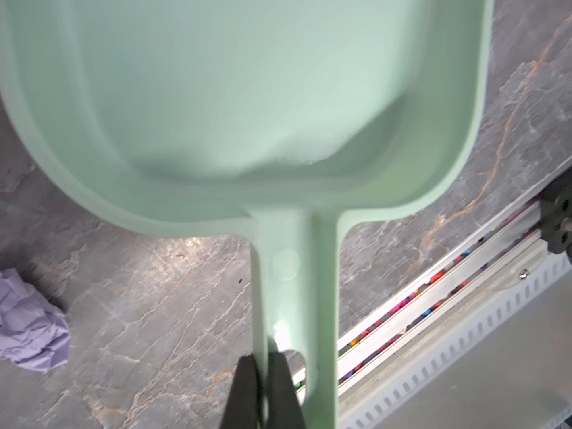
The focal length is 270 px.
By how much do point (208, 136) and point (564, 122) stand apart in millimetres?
248

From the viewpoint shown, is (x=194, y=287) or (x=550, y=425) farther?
(x=550, y=425)

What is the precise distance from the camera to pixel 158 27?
0.087m

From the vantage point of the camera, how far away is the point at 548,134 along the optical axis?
20.9 cm

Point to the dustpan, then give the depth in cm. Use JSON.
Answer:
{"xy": [241, 84], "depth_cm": 10.0}

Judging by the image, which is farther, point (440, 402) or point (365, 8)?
point (440, 402)

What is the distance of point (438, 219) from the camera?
0.656 ft

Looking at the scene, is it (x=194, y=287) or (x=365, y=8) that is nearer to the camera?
(x=365, y=8)

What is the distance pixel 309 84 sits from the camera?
108mm

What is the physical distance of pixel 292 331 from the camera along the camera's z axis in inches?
3.76

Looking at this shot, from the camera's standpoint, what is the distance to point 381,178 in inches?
4.49

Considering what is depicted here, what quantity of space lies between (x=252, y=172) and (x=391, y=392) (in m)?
0.258

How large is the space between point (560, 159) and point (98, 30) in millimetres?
299

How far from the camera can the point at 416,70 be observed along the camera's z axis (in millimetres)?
118

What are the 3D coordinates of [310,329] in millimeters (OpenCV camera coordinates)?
(8, 38, 97)

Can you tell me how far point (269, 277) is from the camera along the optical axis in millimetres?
90

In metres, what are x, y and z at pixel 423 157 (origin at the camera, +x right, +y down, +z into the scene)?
(0.051, -0.020, 0.111)
